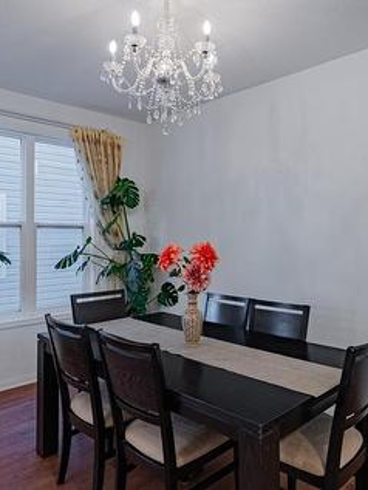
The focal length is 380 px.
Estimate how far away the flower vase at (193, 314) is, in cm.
216.8
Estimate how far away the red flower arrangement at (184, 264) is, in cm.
212.5
